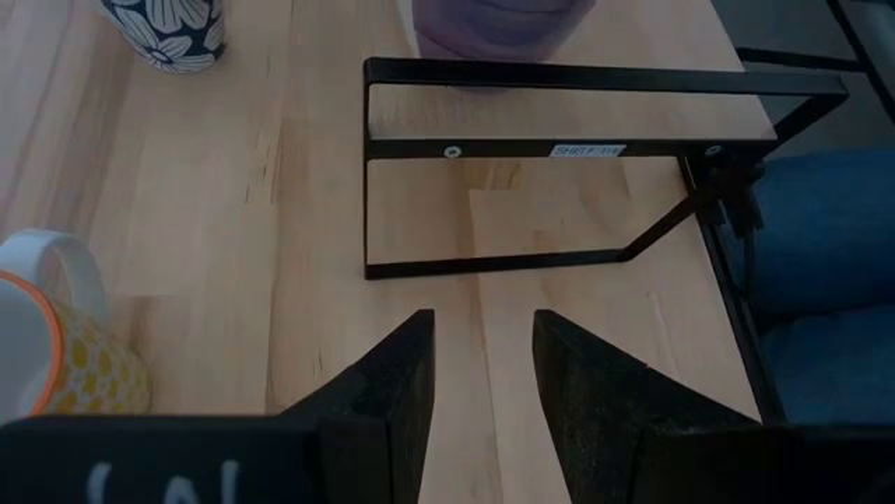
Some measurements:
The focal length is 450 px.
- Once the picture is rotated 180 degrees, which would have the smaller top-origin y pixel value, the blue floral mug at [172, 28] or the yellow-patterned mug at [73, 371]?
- the yellow-patterned mug
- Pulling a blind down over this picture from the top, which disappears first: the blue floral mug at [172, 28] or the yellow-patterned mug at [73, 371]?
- the blue floral mug
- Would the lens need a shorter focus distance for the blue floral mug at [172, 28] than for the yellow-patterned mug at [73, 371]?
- no
